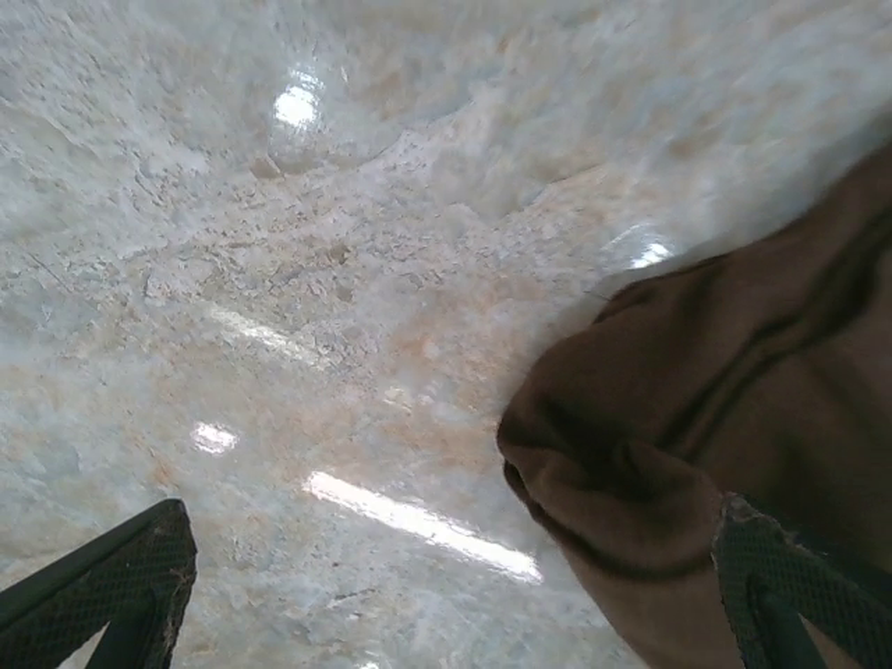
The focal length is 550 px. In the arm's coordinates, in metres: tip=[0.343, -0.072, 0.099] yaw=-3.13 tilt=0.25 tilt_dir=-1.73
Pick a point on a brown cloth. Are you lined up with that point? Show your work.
Brown cloth: pixel (732, 372)
Spot straight below the gripper: (440, 374)
Offset right in the picture ~ 0.097 m
Offset up in the picture ~ 0.001 m
Picture right, in the arm's axes = (cos(yaw), sin(yaw)) = (cos(-3.13), sin(-3.13)) = (-1.000, -0.012)
Picture up, in the arm's axes = (-sin(yaw), cos(yaw)) = (0.012, -1.000)
Move = offset right * picture right + offset up * picture up = 0.097 * (-1.000, -0.012) + 0.001 * (0.012, -1.000) = (-0.097, -0.002) m
New position = tip + move = (0.343, -0.072) + (-0.097, -0.002) = (0.246, -0.074) m
Distance to move = sqrt((-0.097)**2 + (-0.002)**2) = 0.097 m
Lined up (within 0.02 m)? 0.097 >= 0.02, so no
